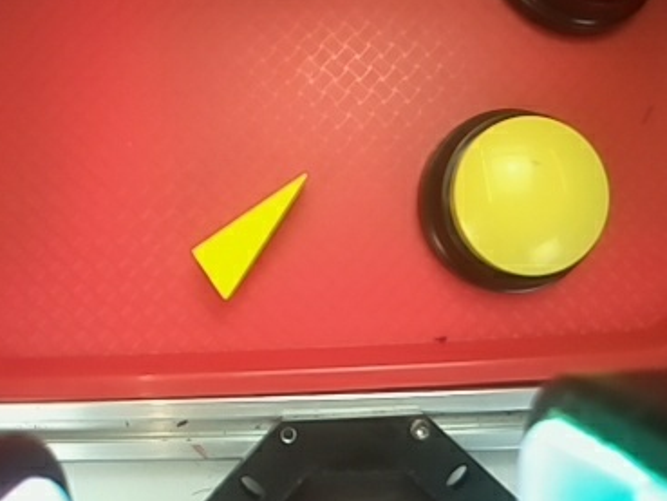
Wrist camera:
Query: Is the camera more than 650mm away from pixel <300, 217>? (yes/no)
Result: no
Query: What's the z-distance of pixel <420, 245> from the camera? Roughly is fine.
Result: 297mm
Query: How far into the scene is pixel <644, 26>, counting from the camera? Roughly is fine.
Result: 315mm
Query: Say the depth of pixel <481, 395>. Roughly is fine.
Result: 292mm
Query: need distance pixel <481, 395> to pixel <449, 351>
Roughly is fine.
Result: 28mm
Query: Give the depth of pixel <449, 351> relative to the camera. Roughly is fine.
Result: 289mm
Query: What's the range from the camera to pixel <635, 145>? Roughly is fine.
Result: 310mm
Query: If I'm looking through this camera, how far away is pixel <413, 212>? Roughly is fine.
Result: 297mm
